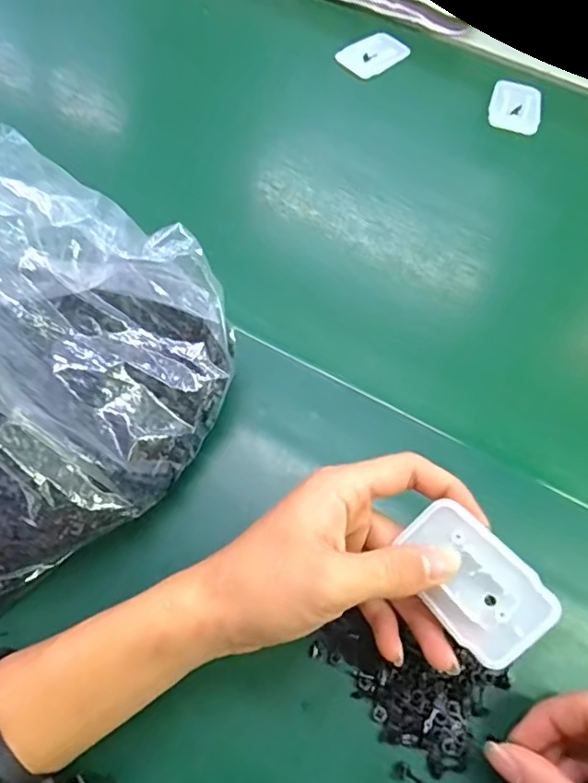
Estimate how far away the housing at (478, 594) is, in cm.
25.4
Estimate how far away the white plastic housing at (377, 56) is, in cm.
53.6
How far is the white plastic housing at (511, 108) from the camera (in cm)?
51.2
